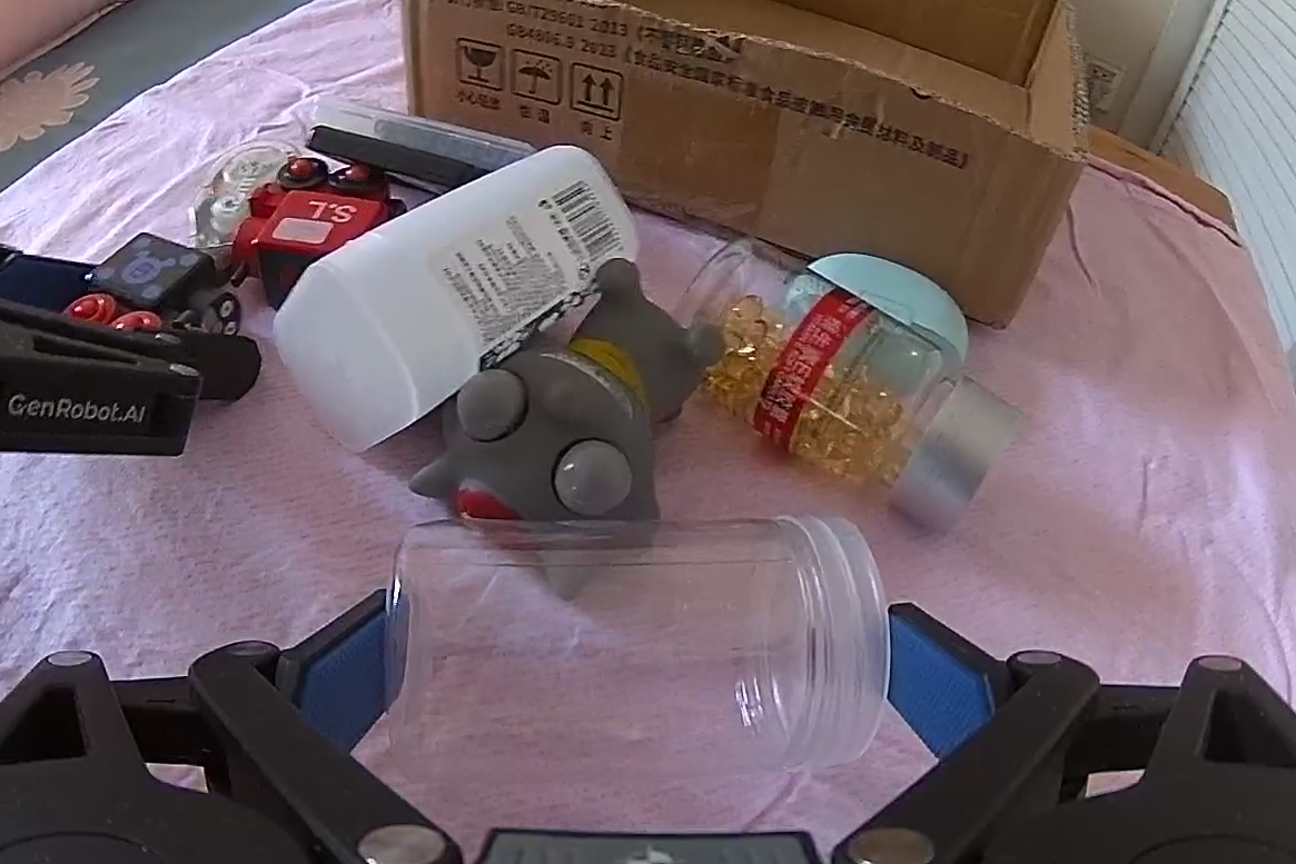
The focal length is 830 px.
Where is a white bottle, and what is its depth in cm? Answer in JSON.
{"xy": [388, 323], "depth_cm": 17.3}
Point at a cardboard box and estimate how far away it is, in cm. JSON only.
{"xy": [802, 81], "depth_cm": 24.3}
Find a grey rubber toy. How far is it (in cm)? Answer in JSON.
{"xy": [550, 433], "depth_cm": 18.3}
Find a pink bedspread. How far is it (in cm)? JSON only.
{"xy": [1149, 528], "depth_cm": 23.0}
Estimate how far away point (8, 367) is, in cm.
11.6
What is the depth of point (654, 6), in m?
0.42
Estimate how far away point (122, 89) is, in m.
0.50
